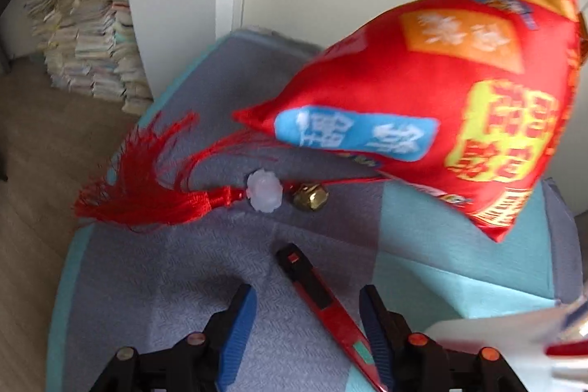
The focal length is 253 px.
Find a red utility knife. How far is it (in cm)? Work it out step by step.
Location: (332, 321)
Endpoints: (331, 335), (353, 319)
Apparent size = √((353 - 331)² + (335 - 319)²) = 27 px
True size ≈ 1.4 cm
Depth = focal length × true size / apparent size = 253 × 1.4 / 27 = 13.1 cm
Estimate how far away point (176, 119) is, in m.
0.141
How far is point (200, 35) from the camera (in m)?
0.338
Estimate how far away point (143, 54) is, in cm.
38.5
